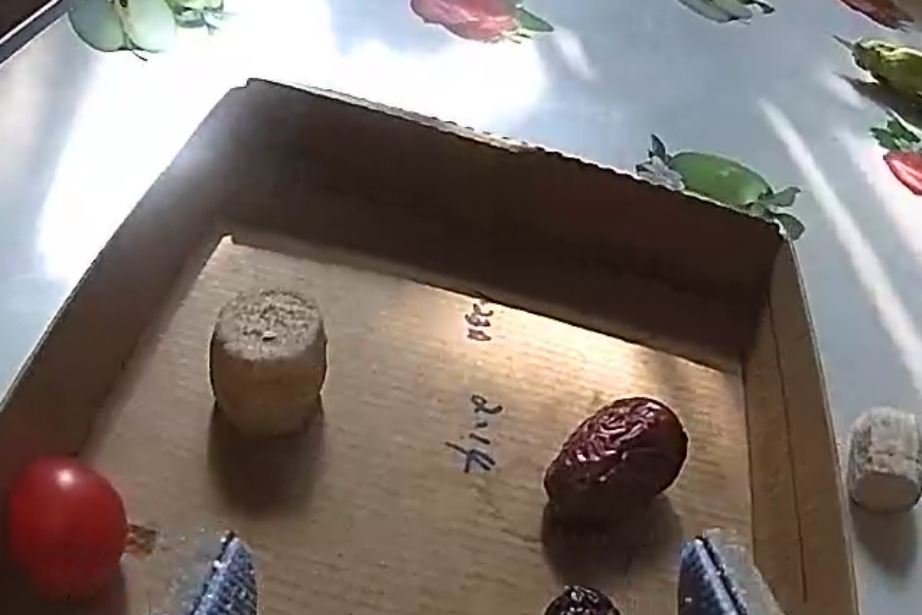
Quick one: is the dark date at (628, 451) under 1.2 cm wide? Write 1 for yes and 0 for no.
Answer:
0
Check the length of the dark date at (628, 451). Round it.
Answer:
4 cm
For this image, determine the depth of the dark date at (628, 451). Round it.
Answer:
23 cm
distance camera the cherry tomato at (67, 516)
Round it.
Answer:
18 cm
